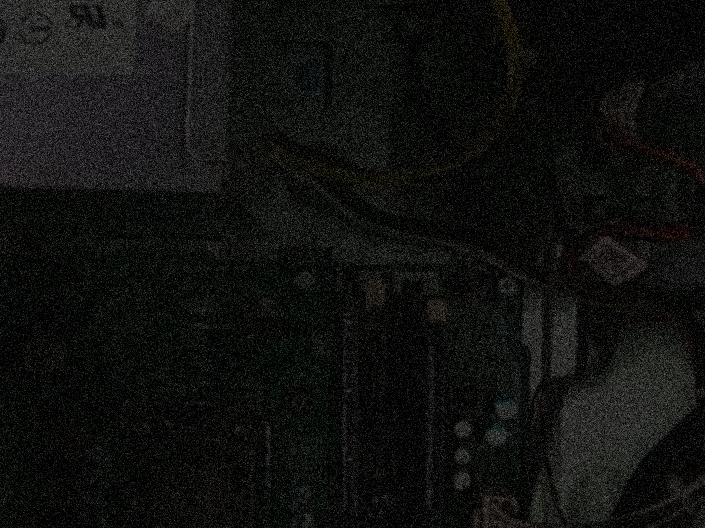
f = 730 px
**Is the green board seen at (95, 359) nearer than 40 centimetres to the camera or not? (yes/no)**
Yes.

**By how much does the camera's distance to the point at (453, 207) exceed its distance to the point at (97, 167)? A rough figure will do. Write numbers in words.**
Sixteen centimetres.

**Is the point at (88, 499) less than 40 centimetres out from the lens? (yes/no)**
Yes.

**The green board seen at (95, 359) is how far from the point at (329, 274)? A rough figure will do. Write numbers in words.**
Nine centimetres.

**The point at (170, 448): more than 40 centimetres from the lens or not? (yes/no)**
No.

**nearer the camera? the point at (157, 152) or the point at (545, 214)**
The point at (157, 152).

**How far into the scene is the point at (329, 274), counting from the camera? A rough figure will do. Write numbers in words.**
Twenty-six centimetres.

